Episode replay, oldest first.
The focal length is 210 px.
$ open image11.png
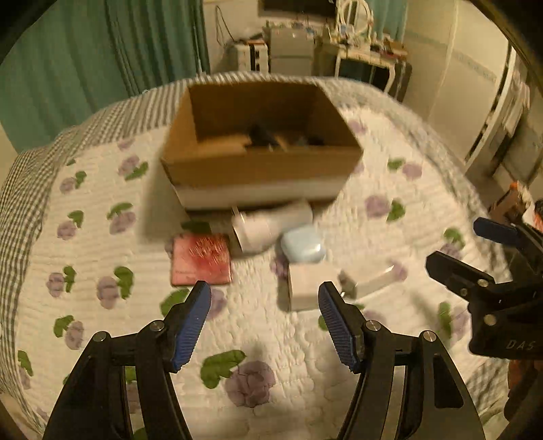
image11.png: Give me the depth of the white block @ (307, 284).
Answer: approximately 20.9cm
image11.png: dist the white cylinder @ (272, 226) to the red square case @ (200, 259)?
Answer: approximately 9.2cm
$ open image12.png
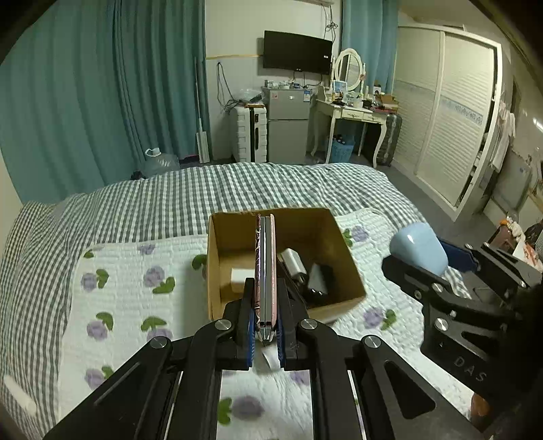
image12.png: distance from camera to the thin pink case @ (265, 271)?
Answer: approximately 10.2cm
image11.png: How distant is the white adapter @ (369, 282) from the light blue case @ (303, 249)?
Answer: approximately 8.6cm
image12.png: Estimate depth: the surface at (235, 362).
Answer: approximately 6.4cm
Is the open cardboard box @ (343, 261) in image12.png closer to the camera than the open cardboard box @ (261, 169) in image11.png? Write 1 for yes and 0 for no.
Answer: 0
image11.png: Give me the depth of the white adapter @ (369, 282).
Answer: approximately 19.7cm
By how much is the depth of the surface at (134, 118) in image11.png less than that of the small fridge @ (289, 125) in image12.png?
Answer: 142.4cm
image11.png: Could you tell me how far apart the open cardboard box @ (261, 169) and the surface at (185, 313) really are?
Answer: approximately 16.3cm
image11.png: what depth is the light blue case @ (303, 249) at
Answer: approximately 23.9cm
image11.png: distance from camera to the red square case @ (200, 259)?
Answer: approximately 23.9cm
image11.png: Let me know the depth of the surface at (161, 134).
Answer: approximately 34.2cm
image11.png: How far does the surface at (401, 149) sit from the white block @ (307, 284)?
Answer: approximately 34.1cm
